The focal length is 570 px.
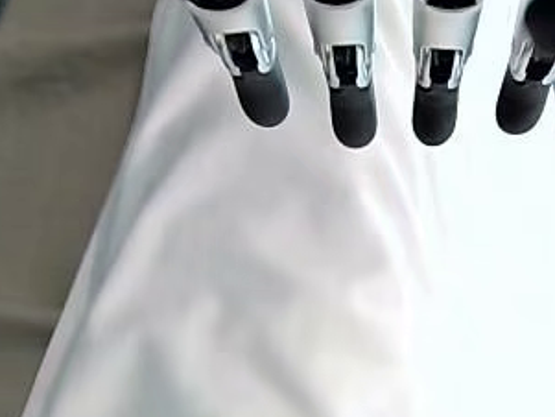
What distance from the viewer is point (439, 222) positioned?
0.310 m

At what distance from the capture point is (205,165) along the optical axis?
30.1cm

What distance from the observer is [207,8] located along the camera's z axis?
0.124 meters

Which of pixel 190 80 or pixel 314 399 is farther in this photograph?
pixel 190 80

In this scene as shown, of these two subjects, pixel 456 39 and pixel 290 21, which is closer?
pixel 456 39

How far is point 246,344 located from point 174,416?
4.1 cm

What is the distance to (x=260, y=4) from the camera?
0.132 meters

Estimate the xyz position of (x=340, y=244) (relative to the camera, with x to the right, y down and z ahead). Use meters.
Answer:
(0.031, 0.018, 0.285)

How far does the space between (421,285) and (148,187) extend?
5.70 inches

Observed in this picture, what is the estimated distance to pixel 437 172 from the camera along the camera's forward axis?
0.319 meters

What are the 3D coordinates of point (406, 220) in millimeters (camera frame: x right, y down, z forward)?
(68, 6, 300)

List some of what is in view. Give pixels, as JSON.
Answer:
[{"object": "duvet", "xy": [336, 369]}]

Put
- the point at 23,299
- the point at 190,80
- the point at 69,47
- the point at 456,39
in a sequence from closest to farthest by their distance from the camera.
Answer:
the point at 456,39
the point at 190,80
the point at 23,299
the point at 69,47

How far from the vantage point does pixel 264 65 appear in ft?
0.493

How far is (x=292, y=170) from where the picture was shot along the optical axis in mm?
296

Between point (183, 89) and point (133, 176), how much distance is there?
0.180ft

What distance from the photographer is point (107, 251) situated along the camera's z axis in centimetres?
28.5

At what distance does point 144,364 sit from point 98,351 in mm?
21
